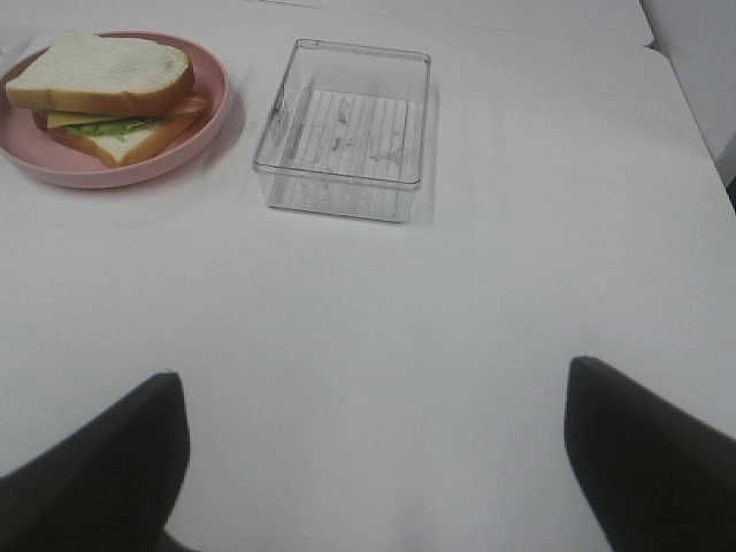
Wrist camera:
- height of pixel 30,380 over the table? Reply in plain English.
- Its height is 0.0 cm.
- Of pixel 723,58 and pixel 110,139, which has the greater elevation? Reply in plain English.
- It's pixel 723,58.
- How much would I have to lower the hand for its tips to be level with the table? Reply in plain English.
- The tips are 23.5 cm up.
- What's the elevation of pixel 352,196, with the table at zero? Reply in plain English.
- Its height is 2.1 cm.
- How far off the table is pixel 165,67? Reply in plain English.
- Its height is 5.4 cm.
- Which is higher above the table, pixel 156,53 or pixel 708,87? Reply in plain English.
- Pixel 156,53 is higher.
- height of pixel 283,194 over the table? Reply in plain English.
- Its height is 1.8 cm.
